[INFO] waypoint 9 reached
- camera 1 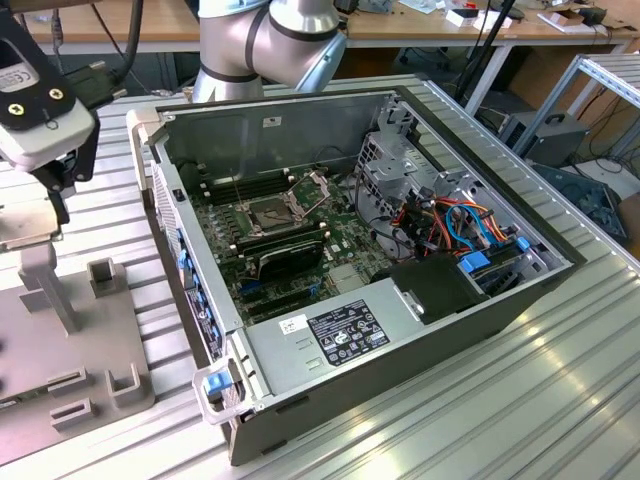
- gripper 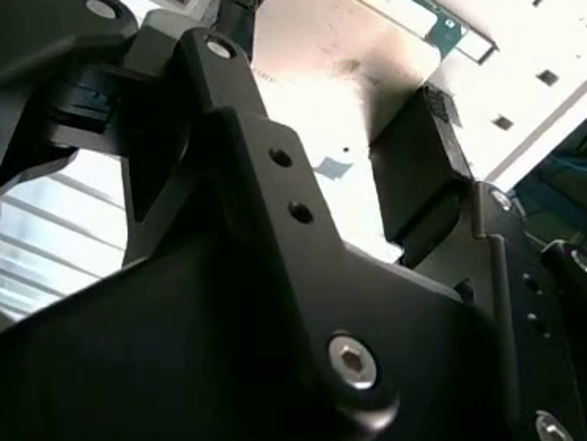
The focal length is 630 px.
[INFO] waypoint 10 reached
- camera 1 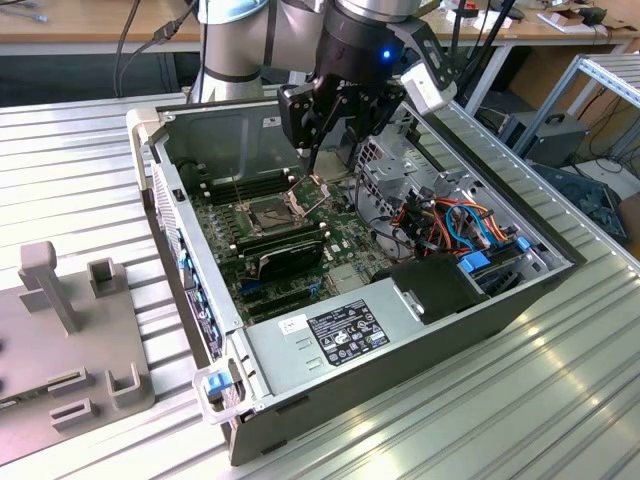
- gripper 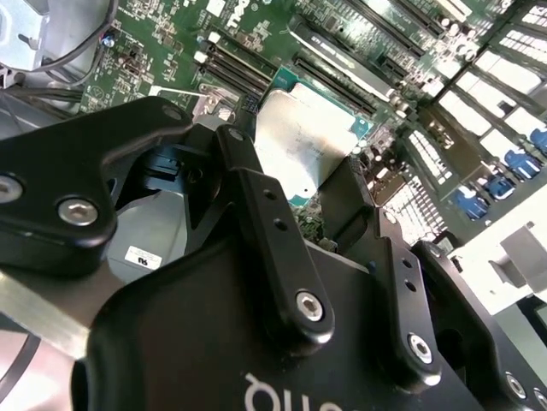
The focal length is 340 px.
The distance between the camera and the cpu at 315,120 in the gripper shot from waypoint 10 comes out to 14.3 cm.
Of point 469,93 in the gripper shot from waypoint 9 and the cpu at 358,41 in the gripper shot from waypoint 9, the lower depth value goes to the cpu at 358,41 in the gripper shot from waypoint 9.
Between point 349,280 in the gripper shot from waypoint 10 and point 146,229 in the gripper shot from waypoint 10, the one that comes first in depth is point 349,280 in the gripper shot from waypoint 10.
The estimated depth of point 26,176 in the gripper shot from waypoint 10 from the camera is 6.4 cm.
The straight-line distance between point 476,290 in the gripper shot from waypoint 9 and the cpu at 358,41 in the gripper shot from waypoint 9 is 6.7 cm.
